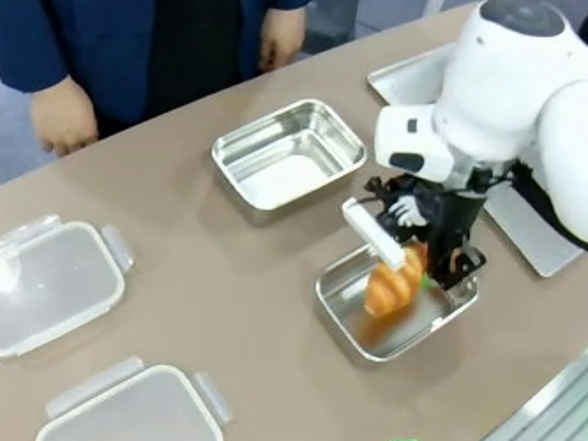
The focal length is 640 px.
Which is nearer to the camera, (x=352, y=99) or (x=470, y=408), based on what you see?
(x=470, y=408)

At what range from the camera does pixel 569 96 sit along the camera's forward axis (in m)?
0.487

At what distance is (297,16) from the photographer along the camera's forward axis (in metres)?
1.008

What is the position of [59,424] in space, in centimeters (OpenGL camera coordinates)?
(-25.3, -22.0, -63.7)

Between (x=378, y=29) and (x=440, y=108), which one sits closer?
(x=440, y=108)

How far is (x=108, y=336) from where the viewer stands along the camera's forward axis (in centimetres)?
70.5

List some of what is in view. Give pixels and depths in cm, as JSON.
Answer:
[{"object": "bench", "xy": [219, 313], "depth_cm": 74.5}]

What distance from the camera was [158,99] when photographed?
916 millimetres

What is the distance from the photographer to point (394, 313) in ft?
2.540

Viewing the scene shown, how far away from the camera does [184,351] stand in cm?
71.1

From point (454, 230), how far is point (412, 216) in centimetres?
5.8

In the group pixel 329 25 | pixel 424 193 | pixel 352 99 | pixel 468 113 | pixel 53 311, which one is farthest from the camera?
pixel 329 25

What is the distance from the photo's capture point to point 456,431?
710mm

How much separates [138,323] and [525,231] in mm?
549

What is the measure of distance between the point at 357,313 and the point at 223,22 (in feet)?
1.377

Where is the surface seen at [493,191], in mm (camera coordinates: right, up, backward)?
(294, 46, -915)

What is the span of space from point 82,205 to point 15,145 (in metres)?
1.274

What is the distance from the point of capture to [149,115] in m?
0.941
